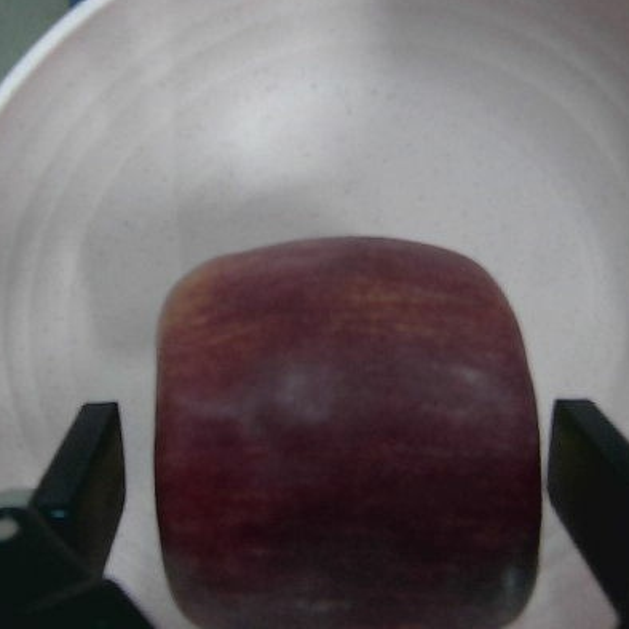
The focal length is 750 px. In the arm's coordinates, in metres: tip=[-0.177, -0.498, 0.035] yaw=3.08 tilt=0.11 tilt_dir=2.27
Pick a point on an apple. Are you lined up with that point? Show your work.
Apple: at (348, 454)
Going straight down, the gripper lands at: (334, 424)
Offset right in the image ~ -0.003 m
Offset up in the image ~ 0.021 m, after correcting for the viewing angle (in raw pixels, the point is below the landing spot)
Image right, in the arm's axes = (cos(yaw), sin(yaw)) = (cos(3.08), sin(3.08)) = (-0.998, 0.062)
Image up, in the arm's axes = (-sin(yaw), cos(yaw)) = (-0.062, -0.998)
Move = offset right * image right + offset up * image up = -0.003 * (-0.998, 0.062) + 0.021 * (-0.062, -0.998) = (0.002, -0.021) m
New position = tip + move = (-0.177, -0.498) + (0.002, -0.021) = (-0.175, -0.519) m
Length of the move = sqrt(0.002**2 + (-0.021)**2) = 0.021 m
Lined up (within 0.02 m)? 0.021 >= 0.02, so no
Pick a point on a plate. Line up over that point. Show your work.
Plate: at (462, 71)
Going straight down, the gripper lands at: (334, 424)
Offset right in the image ~ 0.031 m
Offset up in the image ~ 0.071 m
Image right, in the arm's axes = (cos(yaw), sin(yaw)) = (cos(3.08), sin(3.08)) = (-0.998, 0.062)
Image up, in the arm's axes = (-sin(yaw), cos(yaw)) = (-0.062, -0.998)
Move = offset right * image right + offset up * image up = 0.031 * (-0.998, 0.062) + 0.071 * (-0.062, -0.998) = (-0.035, -0.069) m
New position = tip + move = (-0.177, -0.498) + (-0.035, -0.069) = (-0.212, -0.567) m
Length of the move = sqrt((-0.035)**2 + (-0.069)**2) = 0.077 m
Lined up to begin with (within 0.02 m)? 0.077 >= 0.02, so no
